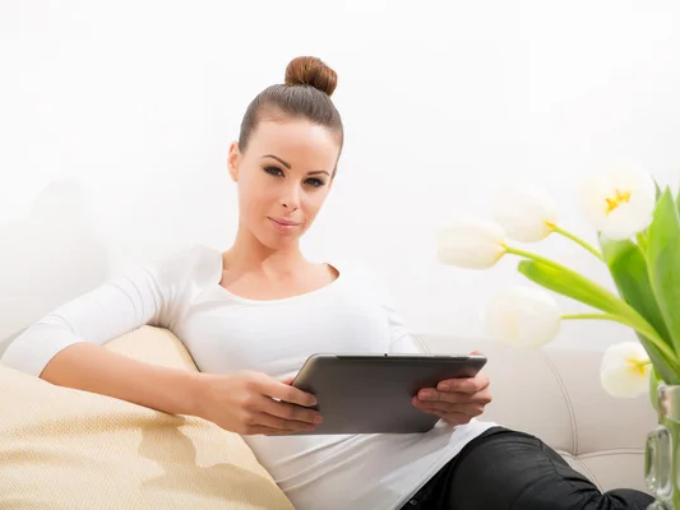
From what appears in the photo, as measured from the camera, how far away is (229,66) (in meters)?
1.84

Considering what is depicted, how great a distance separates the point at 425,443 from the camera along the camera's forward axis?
1291mm

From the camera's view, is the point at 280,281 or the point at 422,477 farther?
the point at 280,281

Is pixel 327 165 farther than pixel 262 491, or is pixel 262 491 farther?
pixel 327 165

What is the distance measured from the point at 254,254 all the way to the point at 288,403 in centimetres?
47

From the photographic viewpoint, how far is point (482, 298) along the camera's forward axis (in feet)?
6.82

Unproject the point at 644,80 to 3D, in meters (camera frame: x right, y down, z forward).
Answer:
(0.78, -0.45, 2.23)

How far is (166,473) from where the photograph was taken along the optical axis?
3.59 ft

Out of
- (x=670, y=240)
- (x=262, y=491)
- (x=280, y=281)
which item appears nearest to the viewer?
(x=670, y=240)

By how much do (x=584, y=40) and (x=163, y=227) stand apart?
1180 mm

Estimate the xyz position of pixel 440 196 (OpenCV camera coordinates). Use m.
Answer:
(0.24, -0.14, 2.06)

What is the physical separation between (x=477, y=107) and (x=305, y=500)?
115cm

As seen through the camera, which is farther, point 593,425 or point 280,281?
point 593,425

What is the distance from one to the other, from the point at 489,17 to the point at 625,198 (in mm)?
1549

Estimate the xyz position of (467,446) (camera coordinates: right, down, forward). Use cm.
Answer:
(19, 28, 127)

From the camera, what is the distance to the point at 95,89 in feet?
5.49

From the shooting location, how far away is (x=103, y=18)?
1695mm

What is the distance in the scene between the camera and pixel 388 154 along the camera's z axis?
6.63 feet

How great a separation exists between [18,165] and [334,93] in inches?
28.7

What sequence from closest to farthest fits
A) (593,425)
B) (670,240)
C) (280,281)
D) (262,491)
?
(670,240) → (262,491) → (280,281) → (593,425)

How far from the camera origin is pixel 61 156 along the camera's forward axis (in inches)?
64.0

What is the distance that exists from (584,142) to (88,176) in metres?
1.22

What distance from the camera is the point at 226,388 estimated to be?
3.83 ft
